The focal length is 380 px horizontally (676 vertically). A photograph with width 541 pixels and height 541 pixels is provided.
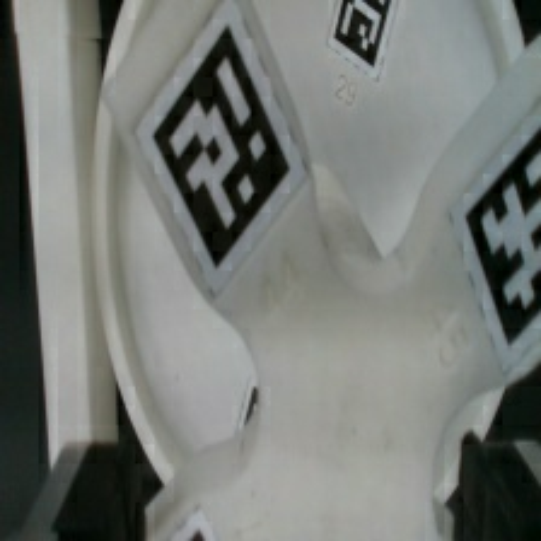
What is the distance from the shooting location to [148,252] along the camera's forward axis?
192 mm

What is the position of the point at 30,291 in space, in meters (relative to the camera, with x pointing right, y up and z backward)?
(-0.126, -0.007, -0.198)

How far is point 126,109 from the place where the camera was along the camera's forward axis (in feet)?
0.245

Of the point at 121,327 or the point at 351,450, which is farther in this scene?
the point at 121,327

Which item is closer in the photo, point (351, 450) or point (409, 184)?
point (351, 450)

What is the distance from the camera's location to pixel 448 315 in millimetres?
80

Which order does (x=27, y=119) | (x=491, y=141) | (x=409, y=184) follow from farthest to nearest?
(x=409, y=184)
(x=27, y=119)
(x=491, y=141)

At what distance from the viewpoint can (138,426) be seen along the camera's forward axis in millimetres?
196

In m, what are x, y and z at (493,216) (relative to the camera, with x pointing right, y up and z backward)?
(0.044, 0.006, -0.077)

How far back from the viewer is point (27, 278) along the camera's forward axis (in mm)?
197

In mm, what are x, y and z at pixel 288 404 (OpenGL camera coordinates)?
(3, -17, -84)

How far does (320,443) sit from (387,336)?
20mm

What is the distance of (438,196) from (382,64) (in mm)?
110

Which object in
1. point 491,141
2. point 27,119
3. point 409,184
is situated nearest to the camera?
point 491,141

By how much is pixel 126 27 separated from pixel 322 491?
0.454 ft

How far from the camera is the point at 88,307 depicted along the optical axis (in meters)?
0.176

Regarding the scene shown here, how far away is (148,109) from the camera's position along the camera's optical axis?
0.075 metres

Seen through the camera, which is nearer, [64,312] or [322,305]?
[322,305]

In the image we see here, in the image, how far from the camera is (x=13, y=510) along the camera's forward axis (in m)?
0.217

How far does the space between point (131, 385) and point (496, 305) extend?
6.54 inches

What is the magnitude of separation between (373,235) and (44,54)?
15.3cm

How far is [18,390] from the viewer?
0.206 metres
